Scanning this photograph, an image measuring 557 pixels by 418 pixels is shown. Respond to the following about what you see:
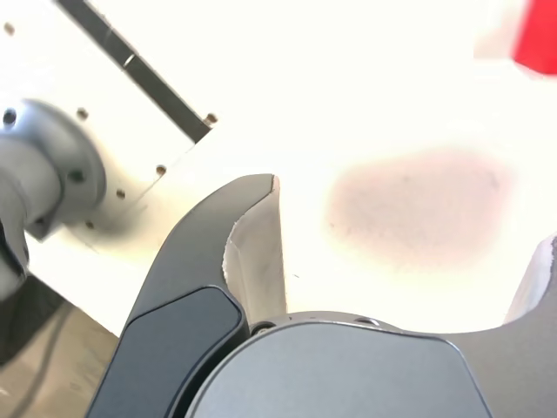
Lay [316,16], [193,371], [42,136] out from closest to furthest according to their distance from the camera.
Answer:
[193,371] < [316,16] < [42,136]

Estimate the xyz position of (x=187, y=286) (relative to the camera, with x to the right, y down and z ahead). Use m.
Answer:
(-0.019, 0.017, 0.074)

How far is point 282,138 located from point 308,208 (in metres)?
0.059

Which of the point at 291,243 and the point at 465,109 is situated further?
the point at 291,243

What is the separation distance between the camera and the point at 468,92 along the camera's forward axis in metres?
0.193

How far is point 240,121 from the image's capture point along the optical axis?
0.232 meters

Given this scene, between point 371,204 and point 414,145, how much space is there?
51 mm

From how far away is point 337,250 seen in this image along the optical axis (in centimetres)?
27.5

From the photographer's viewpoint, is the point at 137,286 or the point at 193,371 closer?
the point at 193,371

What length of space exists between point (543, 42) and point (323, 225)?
6.59 inches

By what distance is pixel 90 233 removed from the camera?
1.072ft

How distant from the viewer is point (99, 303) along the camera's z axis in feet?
1.276

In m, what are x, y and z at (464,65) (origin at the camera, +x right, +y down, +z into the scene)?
(0.104, -0.079, 0.186)

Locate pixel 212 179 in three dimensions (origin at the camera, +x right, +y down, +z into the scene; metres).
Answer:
(-0.049, -0.023, 0.263)

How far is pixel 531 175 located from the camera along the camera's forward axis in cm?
21.1

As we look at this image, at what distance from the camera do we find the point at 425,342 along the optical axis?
0.055 meters

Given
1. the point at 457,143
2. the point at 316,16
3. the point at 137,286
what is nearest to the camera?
the point at 316,16

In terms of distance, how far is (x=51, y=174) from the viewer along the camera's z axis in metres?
0.258

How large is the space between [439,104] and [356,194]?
79 millimetres

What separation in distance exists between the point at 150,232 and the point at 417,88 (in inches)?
9.64

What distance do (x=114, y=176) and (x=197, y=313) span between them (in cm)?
24.9

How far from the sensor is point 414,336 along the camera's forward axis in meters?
0.057

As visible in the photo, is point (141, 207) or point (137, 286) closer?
point (141, 207)
